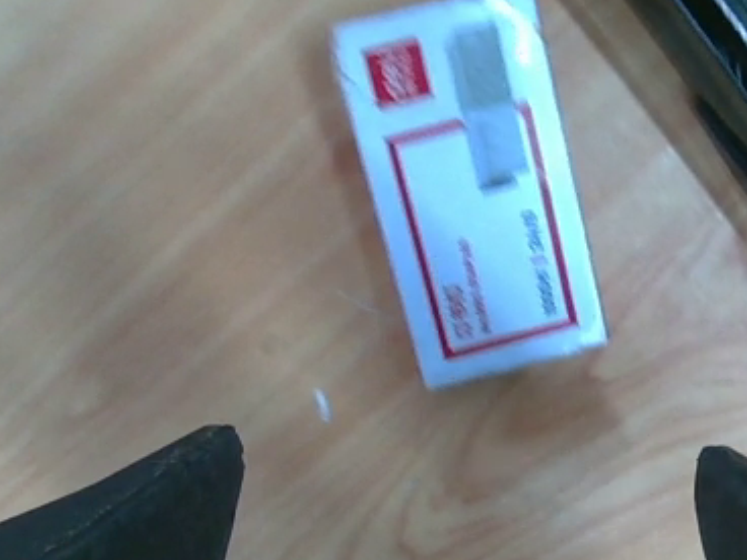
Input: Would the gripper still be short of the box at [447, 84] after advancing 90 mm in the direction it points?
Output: Nope
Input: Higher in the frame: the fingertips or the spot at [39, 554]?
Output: The fingertips
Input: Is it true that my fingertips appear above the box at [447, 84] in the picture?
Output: Nope
